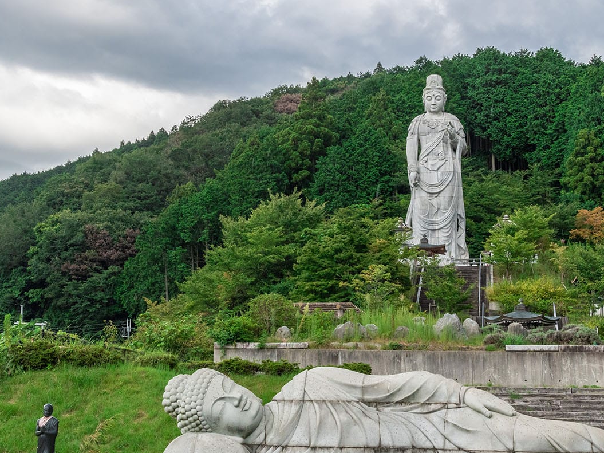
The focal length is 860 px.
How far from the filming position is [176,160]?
5545cm

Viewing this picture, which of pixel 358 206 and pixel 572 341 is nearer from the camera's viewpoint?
pixel 572 341

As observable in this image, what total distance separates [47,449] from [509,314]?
1156cm

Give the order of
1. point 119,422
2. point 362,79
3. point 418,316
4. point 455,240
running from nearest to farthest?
point 119,422 < point 418,316 < point 455,240 < point 362,79

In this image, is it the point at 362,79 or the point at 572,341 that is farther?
the point at 362,79

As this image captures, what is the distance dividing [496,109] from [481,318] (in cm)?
2895

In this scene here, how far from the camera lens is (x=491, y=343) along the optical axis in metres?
18.2

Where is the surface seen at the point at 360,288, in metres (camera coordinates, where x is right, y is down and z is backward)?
(1.65, 1.73, -24.36)

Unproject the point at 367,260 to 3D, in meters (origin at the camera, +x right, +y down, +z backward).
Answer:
(1.93, 1.00, -25.48)

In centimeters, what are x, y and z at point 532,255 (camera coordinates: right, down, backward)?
(801, 101, -3048)

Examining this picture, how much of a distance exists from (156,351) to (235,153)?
94.8 feet

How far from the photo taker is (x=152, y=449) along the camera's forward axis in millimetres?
14670

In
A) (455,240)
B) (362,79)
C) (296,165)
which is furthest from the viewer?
(362,79)

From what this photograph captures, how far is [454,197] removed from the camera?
32.0 m

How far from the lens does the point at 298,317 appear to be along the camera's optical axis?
2073 cm

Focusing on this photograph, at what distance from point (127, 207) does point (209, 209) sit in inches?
357

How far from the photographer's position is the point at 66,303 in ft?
146

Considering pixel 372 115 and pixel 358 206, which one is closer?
pixel 358 206

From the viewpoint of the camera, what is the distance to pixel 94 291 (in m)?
44.3

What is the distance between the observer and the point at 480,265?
97.7 ft

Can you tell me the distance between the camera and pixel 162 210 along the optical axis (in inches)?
1991

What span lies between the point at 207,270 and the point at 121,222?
1710 centimetres

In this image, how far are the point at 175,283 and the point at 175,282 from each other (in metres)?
0.26
